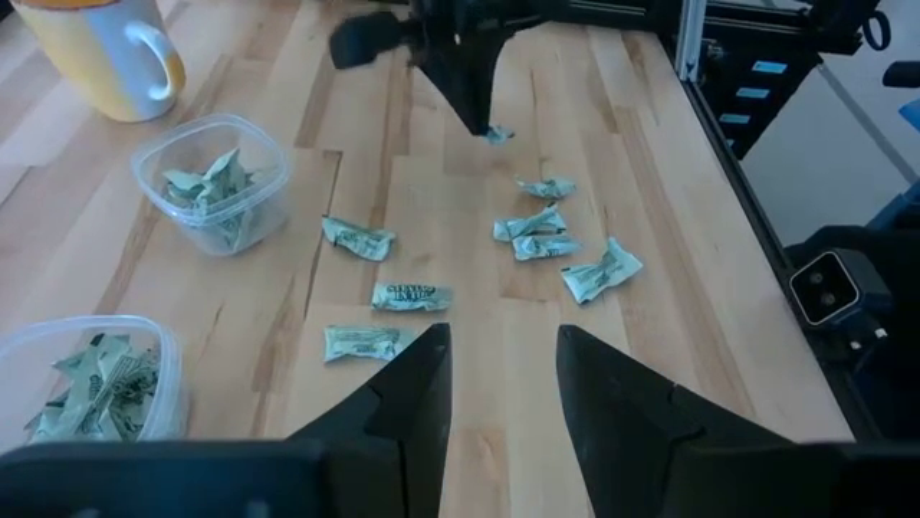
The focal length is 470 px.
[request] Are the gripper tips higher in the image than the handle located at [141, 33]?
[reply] No.
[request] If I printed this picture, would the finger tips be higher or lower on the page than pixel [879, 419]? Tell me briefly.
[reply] In the picture, the finger tips appear higher than pixel [879, 419].
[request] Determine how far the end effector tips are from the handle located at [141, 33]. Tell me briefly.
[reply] My estimate: 38.4 cm.
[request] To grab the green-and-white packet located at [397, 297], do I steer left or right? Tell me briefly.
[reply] The answer is left.
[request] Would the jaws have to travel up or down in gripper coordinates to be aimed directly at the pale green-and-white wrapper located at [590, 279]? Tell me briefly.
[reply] Shift down.
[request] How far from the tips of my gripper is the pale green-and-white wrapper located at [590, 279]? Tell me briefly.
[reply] 24.7 cm away.
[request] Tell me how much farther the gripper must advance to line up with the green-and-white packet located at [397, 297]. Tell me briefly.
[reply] That'd be 18.8 cm.
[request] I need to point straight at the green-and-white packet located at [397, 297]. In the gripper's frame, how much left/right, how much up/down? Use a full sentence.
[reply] Move the gripper 5.5 cm to the left and 7.2 cm down.
